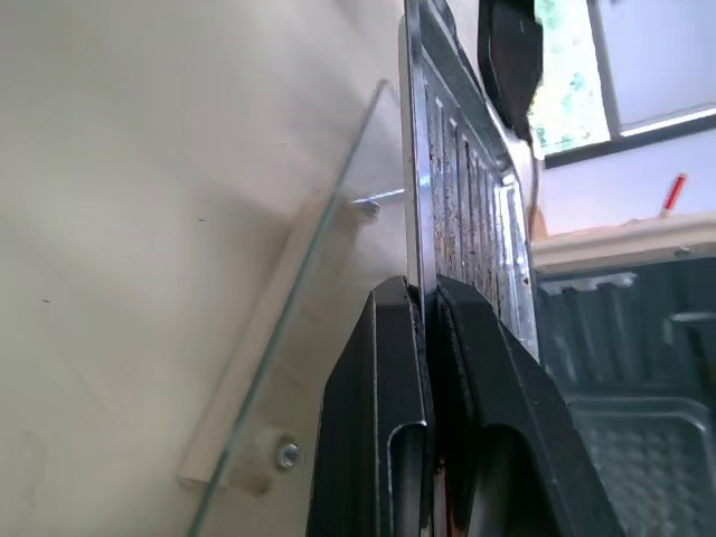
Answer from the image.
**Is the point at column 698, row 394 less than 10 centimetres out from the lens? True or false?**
False

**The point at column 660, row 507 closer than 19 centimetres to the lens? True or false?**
False

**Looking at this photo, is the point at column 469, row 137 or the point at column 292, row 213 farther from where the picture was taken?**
point at column 292, row 213

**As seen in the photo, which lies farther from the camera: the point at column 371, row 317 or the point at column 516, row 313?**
point at column 516, row 313

